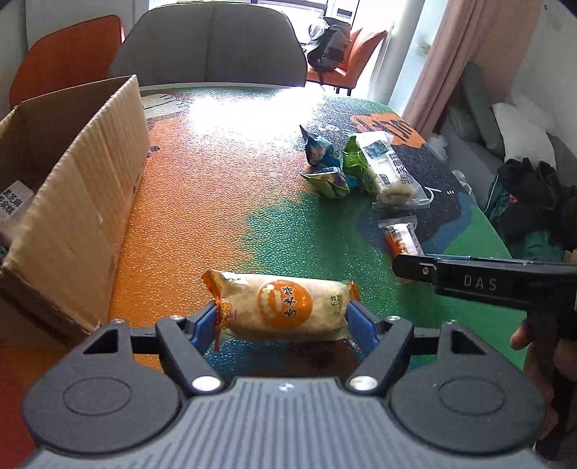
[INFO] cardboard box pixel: [72, 202]
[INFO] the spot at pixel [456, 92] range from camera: 1.430 m.
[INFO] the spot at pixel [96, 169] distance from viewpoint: 0.122 m.
